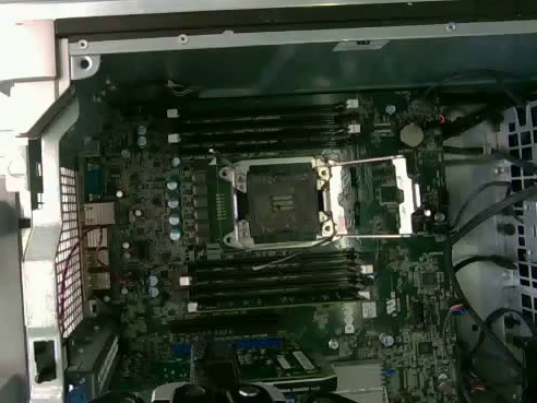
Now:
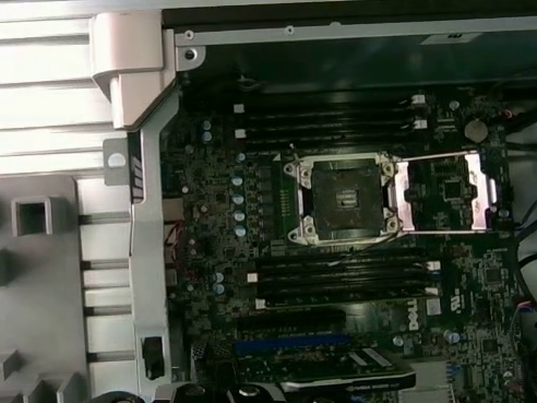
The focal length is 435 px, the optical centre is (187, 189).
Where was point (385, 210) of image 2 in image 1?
[321, 214]
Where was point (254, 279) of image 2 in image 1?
[187, 282]
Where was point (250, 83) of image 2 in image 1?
[181, 88]
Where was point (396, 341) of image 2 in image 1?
[332, 344]
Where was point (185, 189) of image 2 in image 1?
[119, 193]
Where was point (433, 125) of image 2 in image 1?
[370, 129]
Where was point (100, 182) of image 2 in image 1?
hidden
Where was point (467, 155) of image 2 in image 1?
[394, 160]
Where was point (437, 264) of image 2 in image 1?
[369, 268]
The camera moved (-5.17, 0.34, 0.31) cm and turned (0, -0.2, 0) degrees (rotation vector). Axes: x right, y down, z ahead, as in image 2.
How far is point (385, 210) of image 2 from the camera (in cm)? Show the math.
Match in image 1: (321, 214)
Lens distortion: small
Corrected for the turn = (321, 214) rotated by (0, 0.2, 0) degrees = (323, 214)
Disparity in x = 323 - 385 = -62 px
Pixels from centre = 323 - 187 = 136 px
Depth = (focal length · move right - pixels from centre · move ahead) / disparity = (435 · (-5.17) - 136 · 0.31) / (-62) = (-2248.95 - 42.16) / (-62) = -2291.11 / (-62) = 37.0 cm
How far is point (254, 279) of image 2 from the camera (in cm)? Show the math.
Match in image 1: (187, 282)
Lens distortion: small
Corrected for the turn = (187, 282) rotated by (0, 0.2, 0) degrees = (189, 282)
Disparity in x = 189 - 254 = -65 px
Pixels from centre = 189 - 187 = 2 px
Depth = (focal length · move right - pixels from centre · move ahead) / disparity = (435 · (-5.17) - 2 · 0.31) / (-65) = (-2248.95 - 0.62) / (-65) = -2249.57 / (-65) = 34.6 cm
